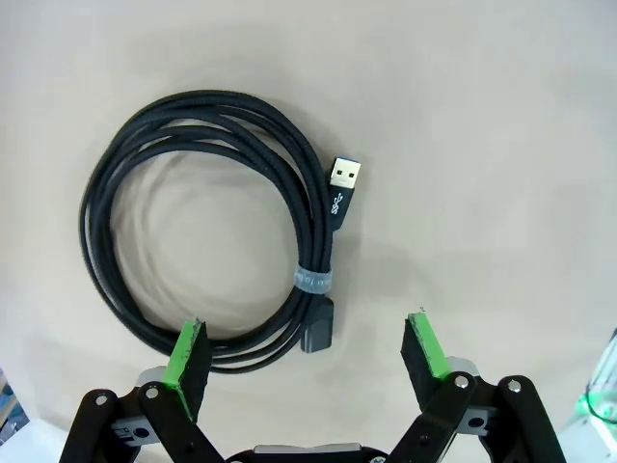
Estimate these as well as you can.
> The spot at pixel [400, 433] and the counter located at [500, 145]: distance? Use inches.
roughly 7.9 in
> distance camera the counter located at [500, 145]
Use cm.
roughly 14.8 cm
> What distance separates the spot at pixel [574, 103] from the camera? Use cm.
roughly 13.3 cm
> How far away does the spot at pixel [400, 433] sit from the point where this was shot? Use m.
roughly 0.219 m
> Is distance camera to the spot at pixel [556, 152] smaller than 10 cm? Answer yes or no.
no
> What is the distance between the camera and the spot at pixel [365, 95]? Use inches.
roughly 5.9 in
